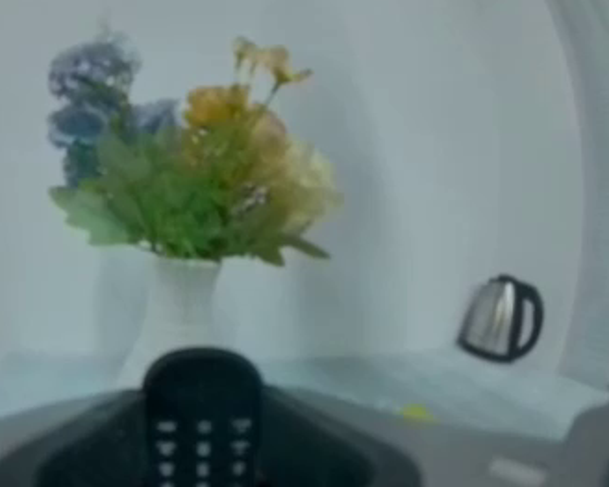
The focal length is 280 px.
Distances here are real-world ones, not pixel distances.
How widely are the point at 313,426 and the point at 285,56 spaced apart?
0.193 m

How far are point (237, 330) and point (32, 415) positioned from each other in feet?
1.421

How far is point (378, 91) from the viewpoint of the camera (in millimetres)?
595

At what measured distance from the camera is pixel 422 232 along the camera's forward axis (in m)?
0.681

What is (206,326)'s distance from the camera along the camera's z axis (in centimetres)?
18.4

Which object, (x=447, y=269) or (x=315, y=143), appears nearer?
(x=315, y=143)

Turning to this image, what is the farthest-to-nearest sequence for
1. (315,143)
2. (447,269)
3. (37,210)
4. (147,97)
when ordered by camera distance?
(447,269), (315,143), (147,97), (37,210)

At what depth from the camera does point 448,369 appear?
0.616 m

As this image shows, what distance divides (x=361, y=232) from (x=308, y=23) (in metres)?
0.435

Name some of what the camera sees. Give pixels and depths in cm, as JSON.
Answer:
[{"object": "black remote control", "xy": [202, 447], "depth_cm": 8.1}]

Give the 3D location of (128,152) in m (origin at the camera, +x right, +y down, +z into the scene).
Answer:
(-0.109, -0.062, 0.150)

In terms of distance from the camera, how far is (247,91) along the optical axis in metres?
0.170

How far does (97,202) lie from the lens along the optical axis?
15.6 centimetres

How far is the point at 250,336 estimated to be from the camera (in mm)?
473

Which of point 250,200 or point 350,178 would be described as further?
point 350,178

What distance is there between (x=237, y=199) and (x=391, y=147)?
0.524 metres

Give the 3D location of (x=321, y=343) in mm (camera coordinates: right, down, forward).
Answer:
(39, 197, 554)

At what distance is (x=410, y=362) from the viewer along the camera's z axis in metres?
0.630
